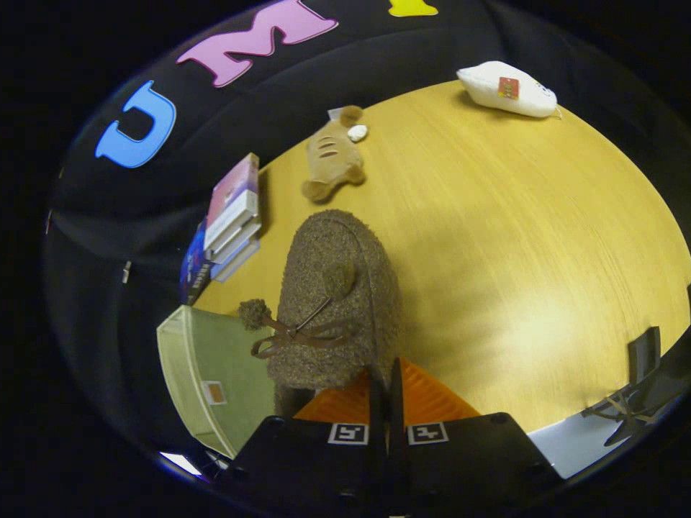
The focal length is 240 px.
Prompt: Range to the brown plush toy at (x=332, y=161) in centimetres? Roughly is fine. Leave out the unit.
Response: 39

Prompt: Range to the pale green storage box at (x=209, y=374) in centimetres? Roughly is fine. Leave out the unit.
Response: 24

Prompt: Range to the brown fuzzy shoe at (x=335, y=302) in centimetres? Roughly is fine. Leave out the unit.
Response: 13

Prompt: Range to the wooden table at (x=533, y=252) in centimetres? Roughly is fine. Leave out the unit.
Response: 21

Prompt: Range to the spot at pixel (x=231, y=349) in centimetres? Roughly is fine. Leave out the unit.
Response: 30

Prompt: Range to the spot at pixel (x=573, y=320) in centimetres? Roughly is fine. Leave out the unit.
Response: 16

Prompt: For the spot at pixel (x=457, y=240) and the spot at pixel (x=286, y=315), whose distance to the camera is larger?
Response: spot at pixel (x=457, y=240)

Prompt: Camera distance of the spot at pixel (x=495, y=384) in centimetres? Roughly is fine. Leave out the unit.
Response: 19

